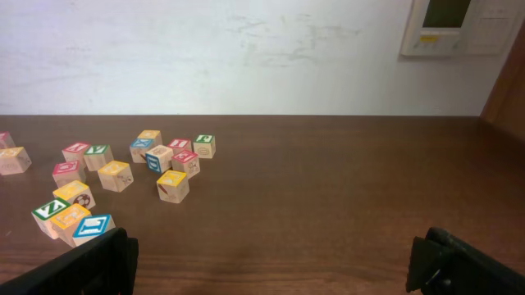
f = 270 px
Query: In a horizontally flipped, selfie-style version of this photo, is the red-faced cube at column 68, row 172 on the right or left?
Result: right
Query: Imagine wiping the image blank with a sideways stroke beginning at the left border. Does the green-faced cube at column 43, row 213 vanish ahead of the centre point?
Result: yes
Query: Using clock directions with 12 straight ahead, is the blue-faced cube at column 95, row 224 nearer 3 o'clock or 9 o'clock for someone in front of the camera facing it?
Result: 3 o'clock
